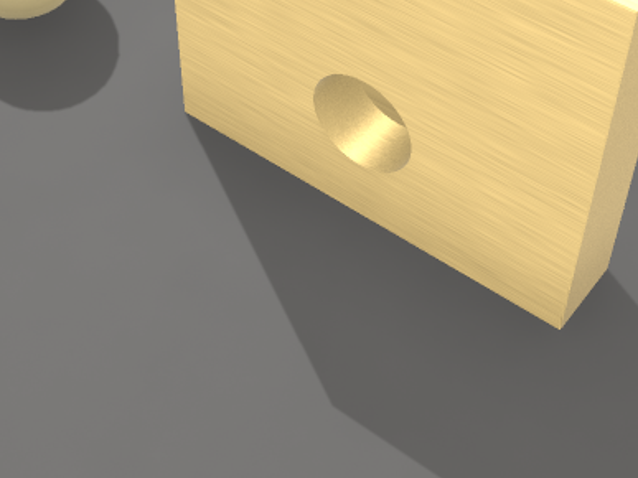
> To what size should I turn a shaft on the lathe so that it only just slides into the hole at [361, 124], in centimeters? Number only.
4
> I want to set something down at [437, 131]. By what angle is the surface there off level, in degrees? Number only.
90
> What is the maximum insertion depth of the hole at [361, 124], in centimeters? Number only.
2
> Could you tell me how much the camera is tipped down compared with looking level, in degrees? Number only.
52
